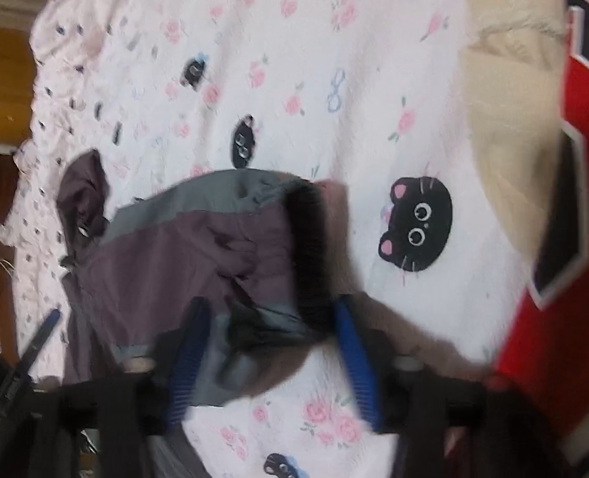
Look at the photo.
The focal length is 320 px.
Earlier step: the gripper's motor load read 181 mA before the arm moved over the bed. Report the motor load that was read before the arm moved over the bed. 181 mA
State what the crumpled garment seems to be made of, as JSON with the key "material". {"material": "fabric"}
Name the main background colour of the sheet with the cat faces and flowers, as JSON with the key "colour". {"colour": "white"}
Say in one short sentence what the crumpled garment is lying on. The garment is lying on a patterned sheet.
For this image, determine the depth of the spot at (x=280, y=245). Roughly 12.9 centimetres.
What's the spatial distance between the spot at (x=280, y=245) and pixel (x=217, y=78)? Roughly 15.1 centimetres.
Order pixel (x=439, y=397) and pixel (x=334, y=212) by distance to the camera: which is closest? Pixel (x=439, y=397).
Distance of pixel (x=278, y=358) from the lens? Roughly 16.1 centimetres.
